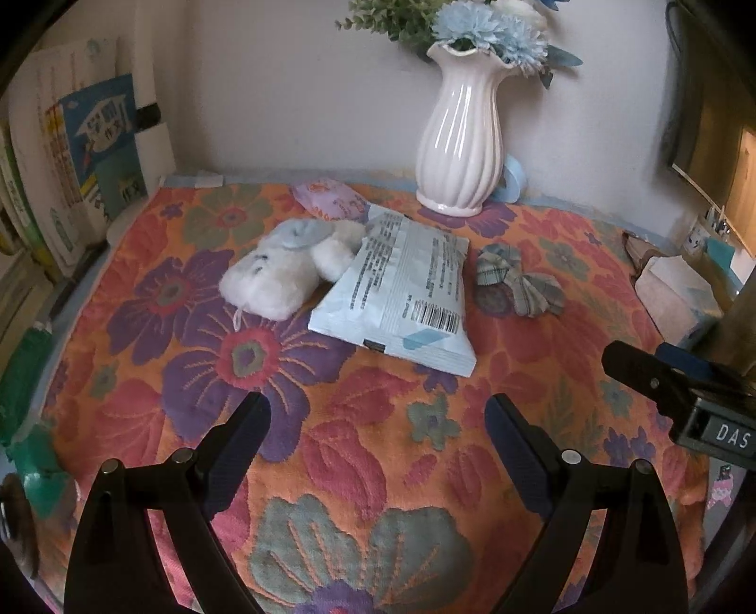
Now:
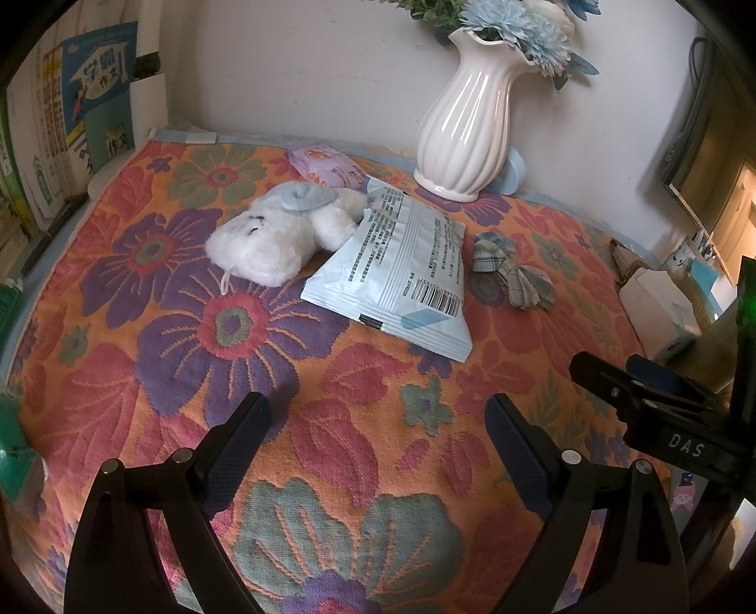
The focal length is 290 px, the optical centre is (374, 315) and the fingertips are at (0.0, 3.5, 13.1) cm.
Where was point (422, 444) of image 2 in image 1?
[429, 459]
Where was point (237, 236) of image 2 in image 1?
[245, 276]
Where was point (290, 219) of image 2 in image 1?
[291, 256]
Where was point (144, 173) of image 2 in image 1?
[158, 220]
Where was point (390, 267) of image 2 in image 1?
[387, 291]
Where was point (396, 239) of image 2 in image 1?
[393, 264]
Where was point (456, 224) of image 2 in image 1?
[458, 240]
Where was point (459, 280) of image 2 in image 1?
[458, 296]
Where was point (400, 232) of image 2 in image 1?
[397, 256]
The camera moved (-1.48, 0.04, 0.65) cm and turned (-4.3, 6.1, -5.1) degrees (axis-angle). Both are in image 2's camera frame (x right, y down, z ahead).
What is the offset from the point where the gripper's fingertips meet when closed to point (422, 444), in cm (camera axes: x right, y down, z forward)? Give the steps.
Match in image 1: (429, 459)
Lens distortion: large, but it mostly cancels out here
With the camera's turn undone = (429, 459) rotated by (4.3, -6.1, 5.1) degrees = (385, 434)
Disparity in x = 385 - 422 = -37 px
Pixels from centre = 385 - 374 = 11 px
Depth = (focal length * move right - pixels from centre * move ahead) / disparity = (290 * (-1.48) - 11 * 0.65) / (-37) = (-429.2 - 7.15) / (-37) = -436.35 / (-37) = 11.8 cm
Right of the camera: about 2.1 cm
Down from the camera: about 5.7 cm
From the fingertips = (right, down, depth) - fingertips = (2.1, 5.7, 11.8) - (0.0, 3.5, 13.1) = (2.1, 2.2, -1.3) cm
Between the fingers? maybe
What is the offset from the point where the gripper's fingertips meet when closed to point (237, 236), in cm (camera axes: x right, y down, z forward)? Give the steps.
Match in image 1: (245, 276)
Lens distortion: too large to triangulate
Depth by eye: about 12.8 cm
Right of the camera: about -6.7 cm
Down from the camera: about -3.9 cm
From the fingertips = (right, down, depth) - fingertips = (-6.7, -3.9, 12.8) - (0.0, 3.5, 13.1) = (-6.7, -7.4, -0.3) cm
Between the fingers? no
